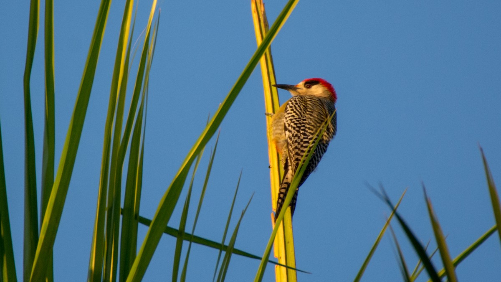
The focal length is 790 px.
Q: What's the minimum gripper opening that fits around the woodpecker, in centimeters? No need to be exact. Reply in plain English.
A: From the image, the width of the woodpecker is estimated at 9 cm.
